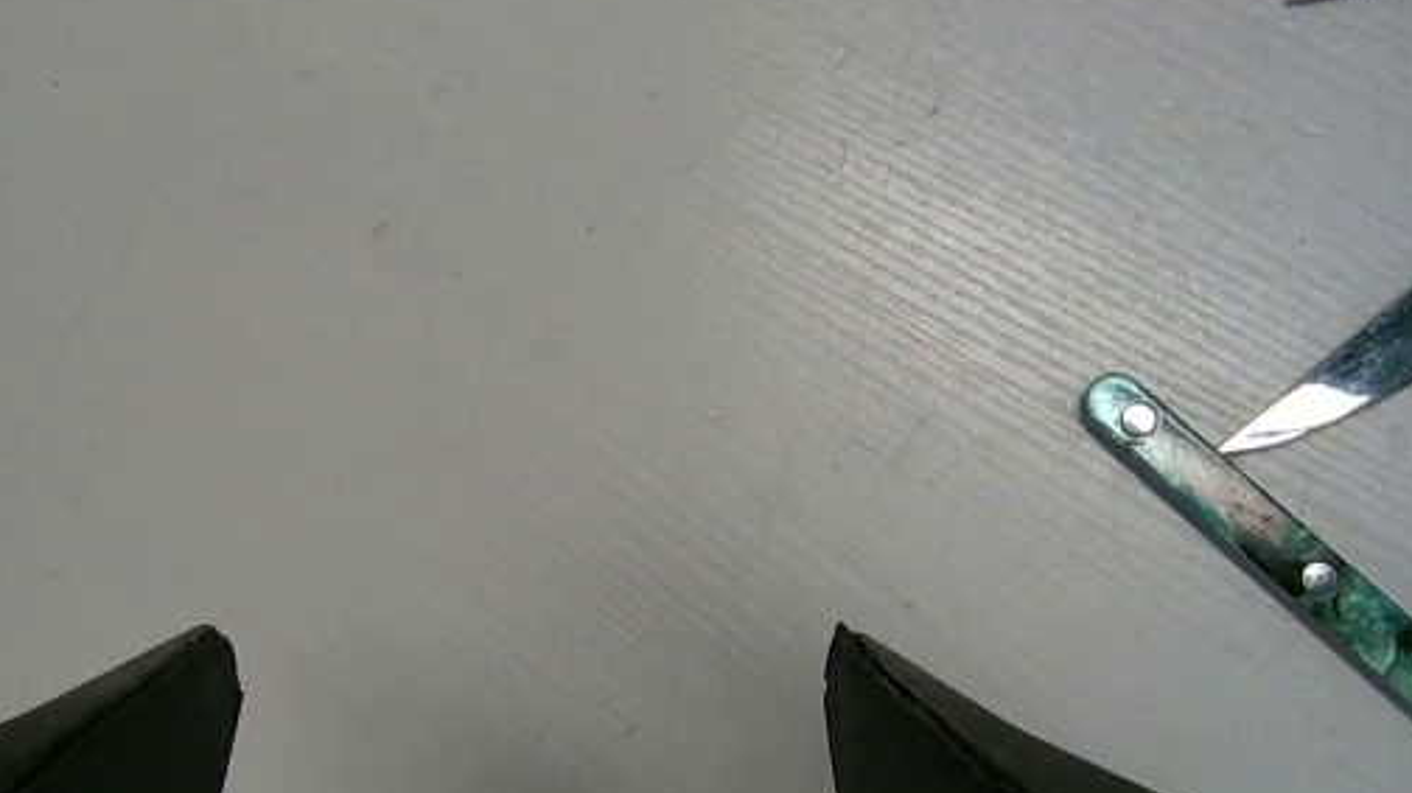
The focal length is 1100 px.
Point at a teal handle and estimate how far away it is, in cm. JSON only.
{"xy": [1130, 421], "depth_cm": 23.1}
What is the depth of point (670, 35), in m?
0.263
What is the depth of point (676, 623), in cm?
26.4
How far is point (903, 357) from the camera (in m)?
0.247
